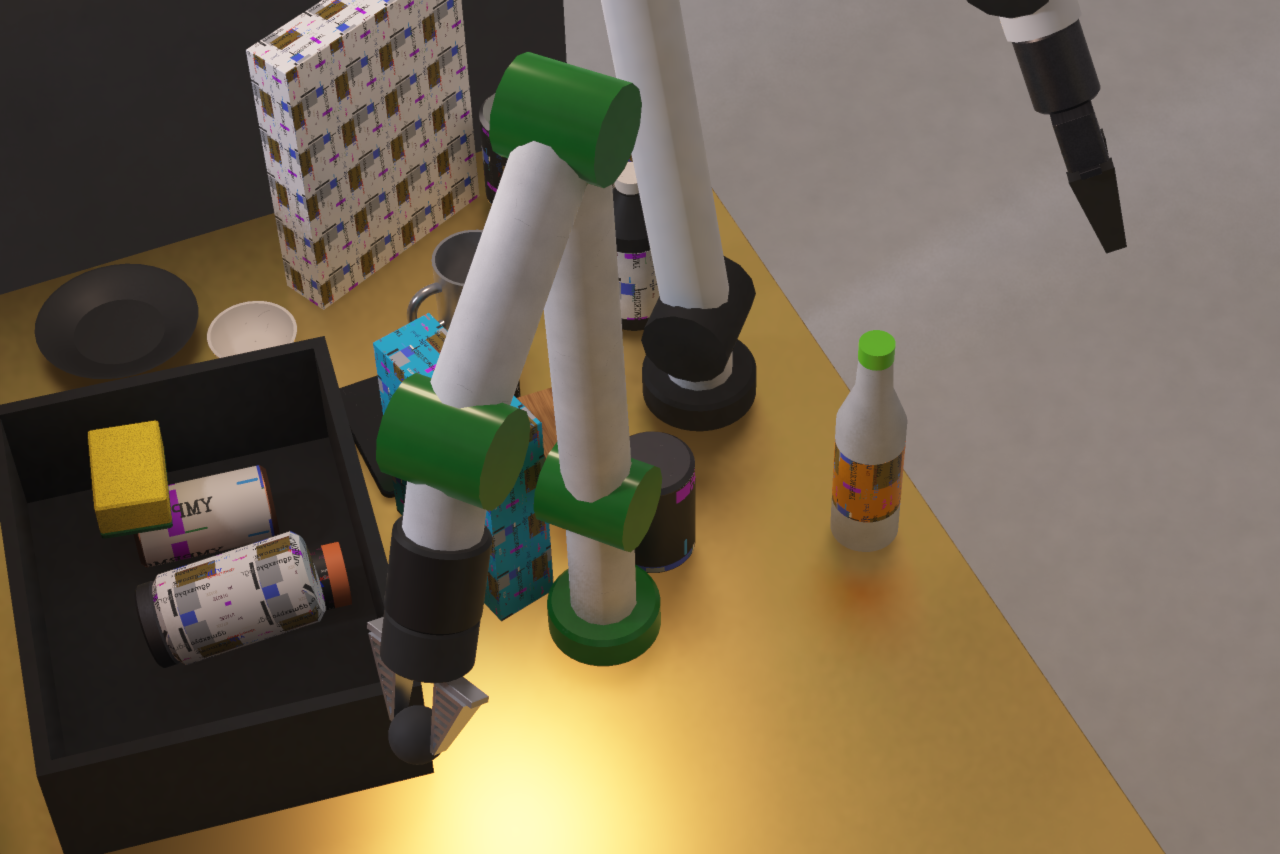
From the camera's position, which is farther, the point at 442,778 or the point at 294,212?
the point at 294,212

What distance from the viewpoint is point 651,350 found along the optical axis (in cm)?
222.5

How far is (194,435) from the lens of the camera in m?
2.230

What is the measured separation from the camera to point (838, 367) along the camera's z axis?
3472mm

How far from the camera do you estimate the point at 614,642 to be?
2075 mm

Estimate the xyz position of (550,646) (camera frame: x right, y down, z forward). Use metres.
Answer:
(-0.076, 0.187, 2.115)

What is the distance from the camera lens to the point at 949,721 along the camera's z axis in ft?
6.739

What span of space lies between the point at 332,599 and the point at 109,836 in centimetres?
27.8

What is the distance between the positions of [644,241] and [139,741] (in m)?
0.679

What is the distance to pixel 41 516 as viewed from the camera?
2.222 metres

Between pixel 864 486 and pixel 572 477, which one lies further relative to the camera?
pixel 864 486

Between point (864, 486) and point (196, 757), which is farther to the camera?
point (864, 486)

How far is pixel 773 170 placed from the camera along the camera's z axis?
3.752 metres

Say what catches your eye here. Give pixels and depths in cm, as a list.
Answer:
- can (212, 517): 214.3 cm
- box (363, 134): 230.6 cm

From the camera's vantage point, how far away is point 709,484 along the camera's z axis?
2235 mm

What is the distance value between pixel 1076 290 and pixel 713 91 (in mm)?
684

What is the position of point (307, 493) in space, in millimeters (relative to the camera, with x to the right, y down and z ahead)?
(-299, 60, 2234)

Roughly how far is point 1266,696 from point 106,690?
1.576 metres
